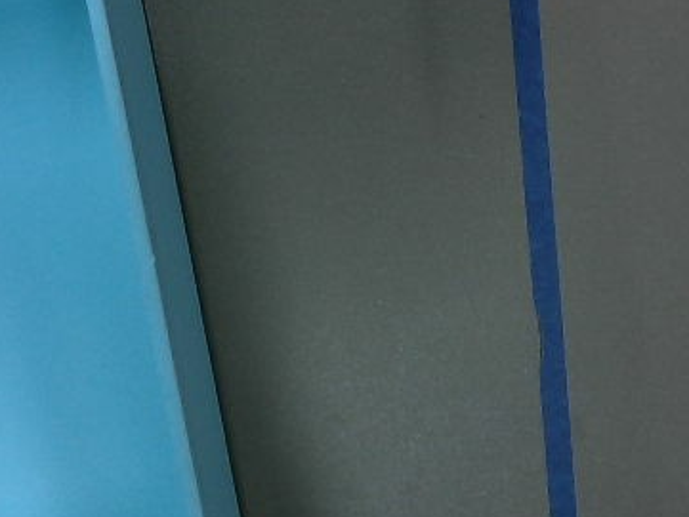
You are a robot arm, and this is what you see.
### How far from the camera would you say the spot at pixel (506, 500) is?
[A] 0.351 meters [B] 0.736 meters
[A]

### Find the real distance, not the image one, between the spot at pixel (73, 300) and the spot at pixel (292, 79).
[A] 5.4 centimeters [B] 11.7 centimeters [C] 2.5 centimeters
[B]

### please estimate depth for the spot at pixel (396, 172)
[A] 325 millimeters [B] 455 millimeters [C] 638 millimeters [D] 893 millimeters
[A]

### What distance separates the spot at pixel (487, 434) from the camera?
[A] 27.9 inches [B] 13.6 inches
[B]

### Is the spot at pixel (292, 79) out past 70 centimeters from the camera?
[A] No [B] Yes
[A]

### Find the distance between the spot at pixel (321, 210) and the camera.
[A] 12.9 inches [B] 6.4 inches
[A]

